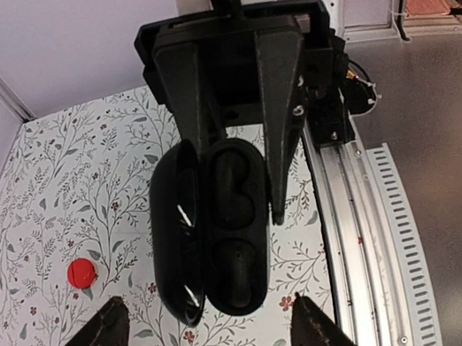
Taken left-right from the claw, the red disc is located 19.9 centimetres left.
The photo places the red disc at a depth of 41.8 centimetres.
